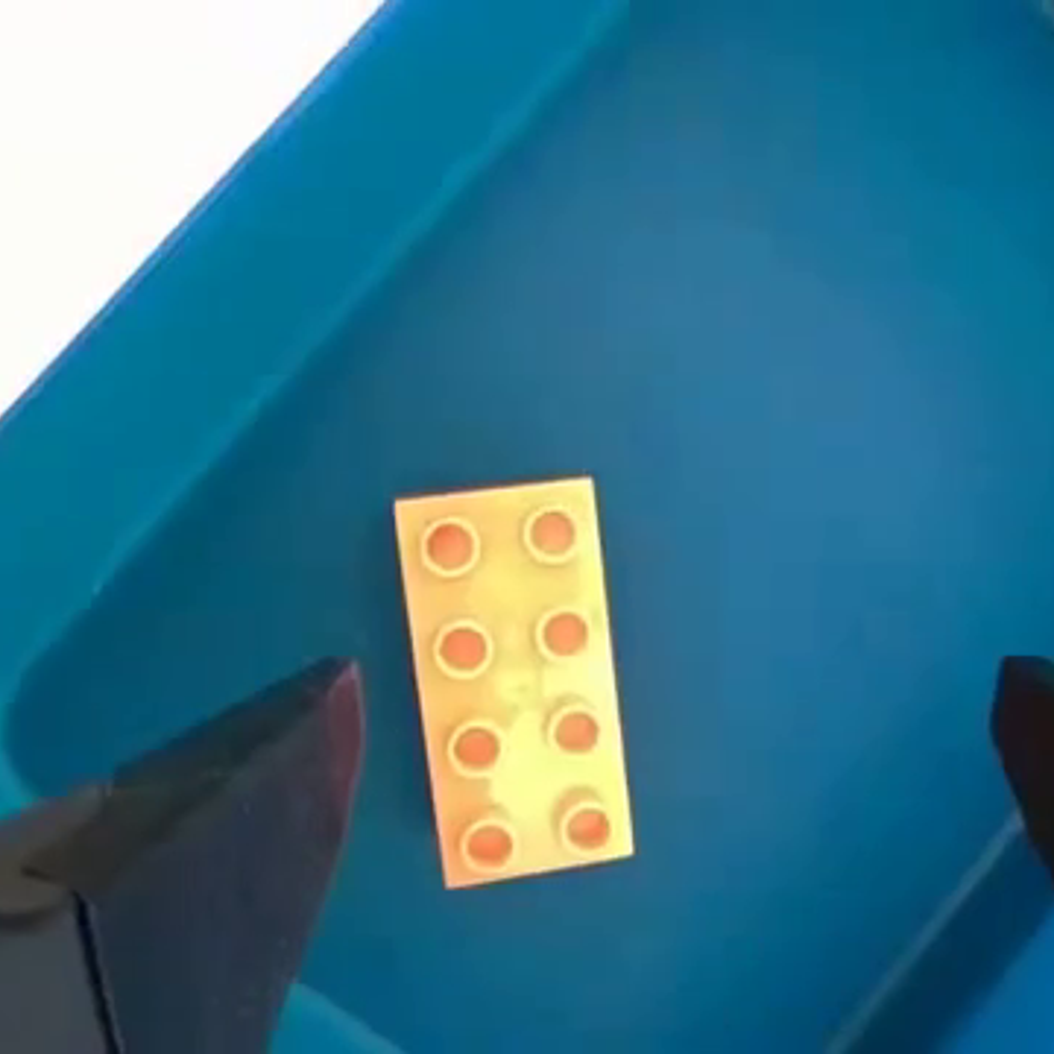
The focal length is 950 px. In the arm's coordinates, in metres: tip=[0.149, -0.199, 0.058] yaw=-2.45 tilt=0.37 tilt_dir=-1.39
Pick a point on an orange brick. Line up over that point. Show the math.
Orange brick: at (516, 680)
Spot straight below the gripper: (605, 636)
Offset right in the picture: about -0.014 m
Offset up in the picture: about -0.006 m
Picture right, in the arm's axes = (cos(yaw), sin(yaw)) = (cos(-2.45), sin(-2.45)) = (-0.770, -0.638)
Picture up, in the arm's axes = (-sin(yaw), cos(yaw)) = (0.638, -0.770)
Move = offset right * picture right + offset up * picture up = -0.014 * (-0.770, -0.638) + (-0.006) * (0.638, -0.770) = (0.007, 0.014) m
Target = tip + move = (0.149, -0.199) + (0.007, 0.014) = (0.156, -0.185) m
Length of the move = sqrt(0.007^2 + 0.014^2) = 0.016 m
Already lined up (within 0.02 m)? 0.016 < 0.02, so yes
